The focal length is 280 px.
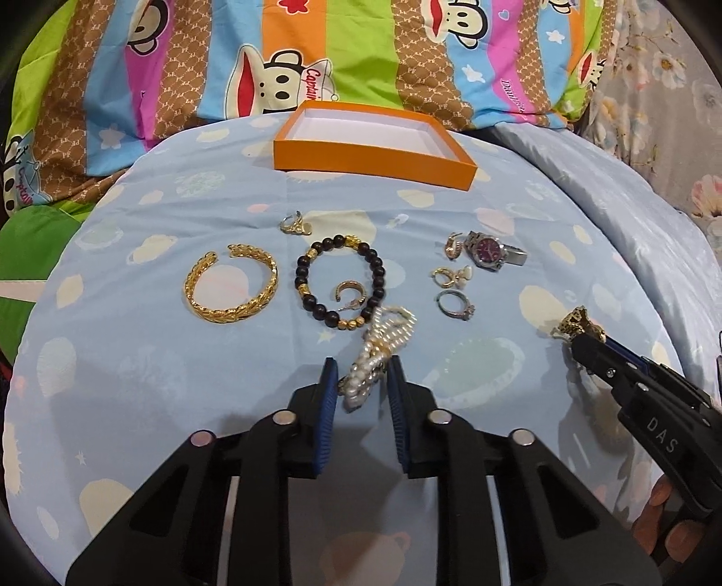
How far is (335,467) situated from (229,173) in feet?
0.885

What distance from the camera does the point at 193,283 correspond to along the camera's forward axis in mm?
153

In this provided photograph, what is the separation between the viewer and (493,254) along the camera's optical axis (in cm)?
18.9

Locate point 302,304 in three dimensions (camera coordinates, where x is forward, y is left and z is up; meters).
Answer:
(0.155, 0.033, -0.006)

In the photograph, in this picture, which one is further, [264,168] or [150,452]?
[264,168]

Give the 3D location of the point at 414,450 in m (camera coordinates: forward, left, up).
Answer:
(0.067, -0.015, -0.044)

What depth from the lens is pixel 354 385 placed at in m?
0.117

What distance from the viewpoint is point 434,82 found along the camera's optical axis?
1.506 ft

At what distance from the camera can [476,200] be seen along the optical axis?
26.0cm

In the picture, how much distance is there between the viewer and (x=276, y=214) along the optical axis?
0.667 feet

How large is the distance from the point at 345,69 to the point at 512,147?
36.9cm

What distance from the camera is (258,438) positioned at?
66 millimetres

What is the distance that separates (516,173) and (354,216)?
307mm

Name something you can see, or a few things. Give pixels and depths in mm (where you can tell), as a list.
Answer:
- black bead bracelet [340,279]
- pearl bracelet [381,354]
- gold bangle [229,281]
- silver watch [489,250]: 191 mm
- striped monkey-print quilt [271,59]
- open orange box [375,156]: 243 mm

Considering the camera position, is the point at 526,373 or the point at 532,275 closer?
the point at 526,373

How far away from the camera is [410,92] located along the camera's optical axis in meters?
0.461

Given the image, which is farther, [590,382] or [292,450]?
[590,382]

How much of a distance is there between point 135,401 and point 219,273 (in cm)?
9.6
